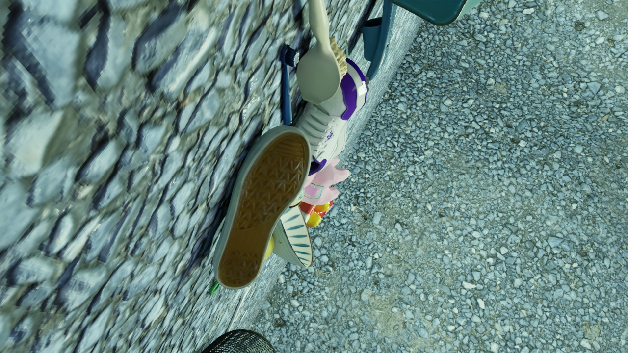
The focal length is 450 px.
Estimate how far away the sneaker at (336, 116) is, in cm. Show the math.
Opposite edges: (360, 69), (308, 174)
True span across the view ≈ 18.7 cm
Span in the image = sqrt((360 - 308)^2 + (174 - 69)^2) = 117 px
Distance from the camera = focal length * true span / span in the image = 450 * 18.7 / 117 = 71.9 cm
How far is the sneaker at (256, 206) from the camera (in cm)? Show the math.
Opposite edges: (294, 127), (226, 287)
True span across the view ≈ 23.5 cm
Span in the image = sqrt((294 - 226)^2 + (287 - 127)^2) = 174 px
Distance from the camera = focal length * true span / span in the image = 450 * 23.5 / 174 = 60.8 cm
